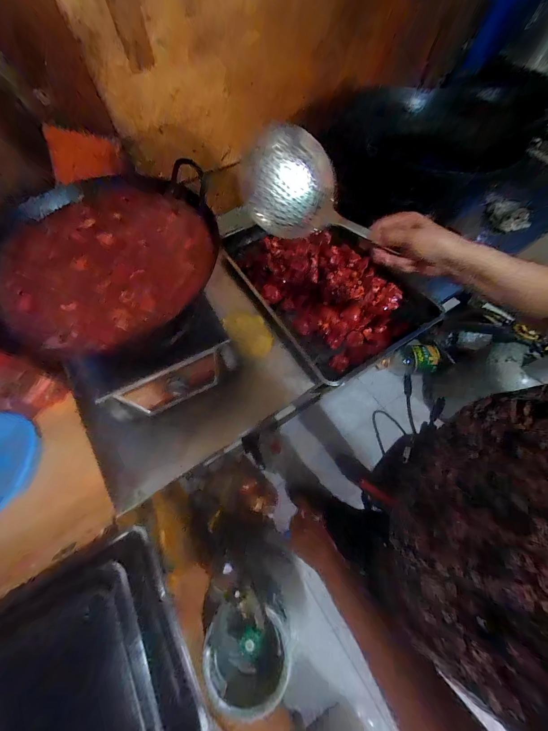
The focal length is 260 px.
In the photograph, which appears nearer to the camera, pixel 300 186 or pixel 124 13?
pixel 300 186

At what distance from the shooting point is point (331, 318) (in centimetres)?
68.7

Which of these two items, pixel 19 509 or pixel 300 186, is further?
pixel 19 509

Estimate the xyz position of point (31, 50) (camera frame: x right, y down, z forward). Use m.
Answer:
(-0.476, -0.618, 0.508)

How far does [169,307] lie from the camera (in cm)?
45.7

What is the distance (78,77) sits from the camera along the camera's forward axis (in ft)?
1.826

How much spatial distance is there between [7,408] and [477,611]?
40.24 inches

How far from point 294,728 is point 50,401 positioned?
133.8cm

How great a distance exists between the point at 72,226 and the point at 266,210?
423 mm

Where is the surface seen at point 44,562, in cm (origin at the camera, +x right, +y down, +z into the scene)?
(-54.3, 46.6, 61.2)

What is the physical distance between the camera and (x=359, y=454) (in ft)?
4.365

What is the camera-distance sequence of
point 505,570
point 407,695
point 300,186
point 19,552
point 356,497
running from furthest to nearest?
1. point 356,497
2. point 19,552
3. point 300,186
4. point 407,695
5. point 505,570

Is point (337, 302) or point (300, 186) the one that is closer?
point (300, 186)

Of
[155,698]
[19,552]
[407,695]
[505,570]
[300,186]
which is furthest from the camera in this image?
[19,552]

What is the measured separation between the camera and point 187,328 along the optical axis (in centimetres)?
58.1

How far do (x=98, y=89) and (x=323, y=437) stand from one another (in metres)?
1.415

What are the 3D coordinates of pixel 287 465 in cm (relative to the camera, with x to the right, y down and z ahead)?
(6.6, 48.7, 125.7)

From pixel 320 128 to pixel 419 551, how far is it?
1135mm

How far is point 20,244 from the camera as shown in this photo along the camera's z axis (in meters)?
0.518

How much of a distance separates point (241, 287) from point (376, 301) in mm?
378

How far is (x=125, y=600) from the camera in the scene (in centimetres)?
55.3

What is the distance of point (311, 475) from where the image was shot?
127.5 centimetres

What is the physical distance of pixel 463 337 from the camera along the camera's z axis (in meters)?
1.458
